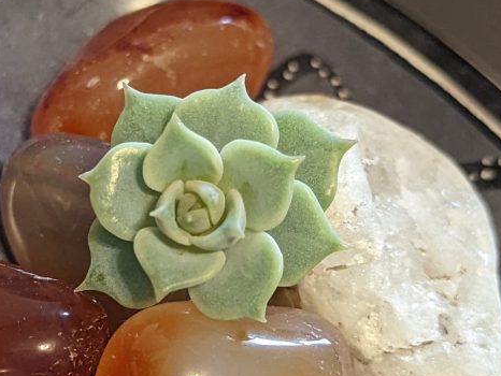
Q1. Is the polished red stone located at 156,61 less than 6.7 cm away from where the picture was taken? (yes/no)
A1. no

